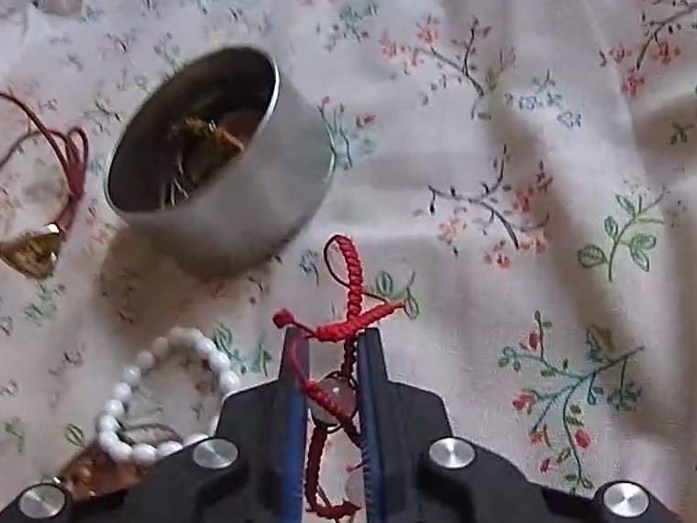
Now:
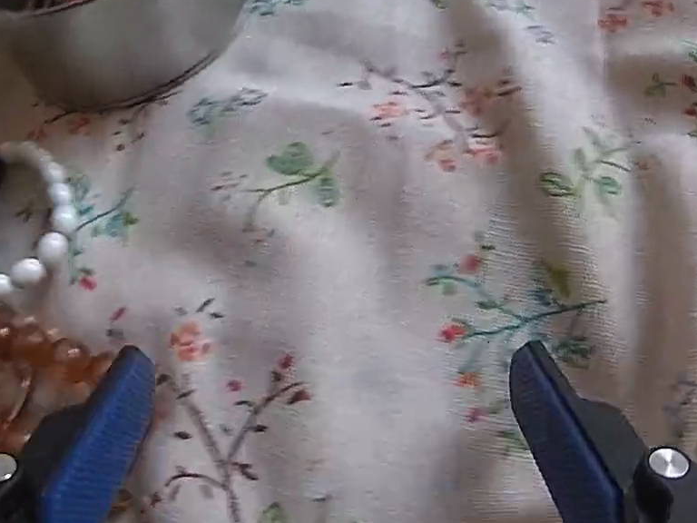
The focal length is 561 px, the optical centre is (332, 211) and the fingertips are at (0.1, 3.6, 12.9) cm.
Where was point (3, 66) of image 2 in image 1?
[147, 251]
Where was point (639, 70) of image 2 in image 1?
[659, 123]
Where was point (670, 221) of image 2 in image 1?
[693, 261]
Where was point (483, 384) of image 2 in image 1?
[550, 439]
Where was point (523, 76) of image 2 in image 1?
[554, 167]
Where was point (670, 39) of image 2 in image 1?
[681, 83]
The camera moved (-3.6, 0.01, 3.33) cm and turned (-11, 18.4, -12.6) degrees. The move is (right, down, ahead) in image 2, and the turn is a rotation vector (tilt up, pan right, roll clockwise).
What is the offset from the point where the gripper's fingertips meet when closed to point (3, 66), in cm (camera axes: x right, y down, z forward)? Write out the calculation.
Match in image 1: (147, 251)
Lens distortion: too large to triangulate
Estimated depth ≈ 19.1 cm
Right of the camera ≈ -13.2 cm
Down from the camera ≈ -5.8 cm
Offset = (right, down, depth) − fingertips = (-13.2, -5.8, 19.1) − (0.1, 3.6, 12.9) = (-13.3, -9.4, 6.2) cm
Between the fingers? no
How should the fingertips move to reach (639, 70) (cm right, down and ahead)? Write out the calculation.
Match in image 1: (659, 123)
Lens distortion: large, but it mostly cancels out here
With the camera's turn undone = (659, 123) rotated by (11, -18.4, 12.6) degrees = (478, 76)
Shift in x = 478 − 639 = -161 px
Pixels from centre = 478 − 332 = 146 px
Depth = (focal length × move right − pixels from centre × move ahead) / shift = (561 × (-3.6) − 146 × 3.33) / (-161) = (-2019.6 − 486.18) / (-161) = -2505.78 / (-161) = 15.6 cm
Right of the camera ≈ 9.8 cm
Down from the camera ≈ -4.5 cm
Offset = (right, down, depth) − fingertips = (9.8, -4.5, 15.6) − (0.1, 3.6, 12.9) = (9.7, -8.1, 2.7) cm
Between the fingers? no
